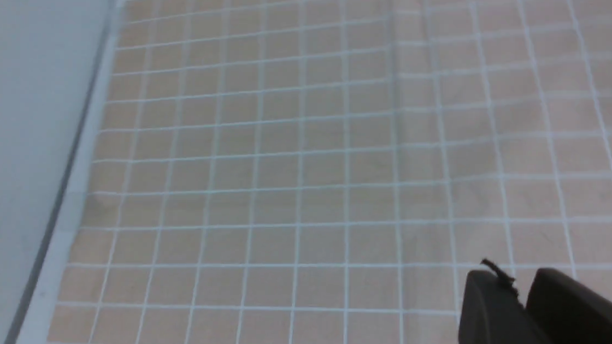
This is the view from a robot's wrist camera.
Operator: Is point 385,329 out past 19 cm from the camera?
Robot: yes
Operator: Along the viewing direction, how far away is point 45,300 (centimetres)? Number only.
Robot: 49.7
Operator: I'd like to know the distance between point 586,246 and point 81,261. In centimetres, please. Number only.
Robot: 47.3
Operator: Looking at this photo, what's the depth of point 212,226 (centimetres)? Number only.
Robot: 49.2
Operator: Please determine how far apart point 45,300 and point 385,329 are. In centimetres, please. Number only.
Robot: 33.5
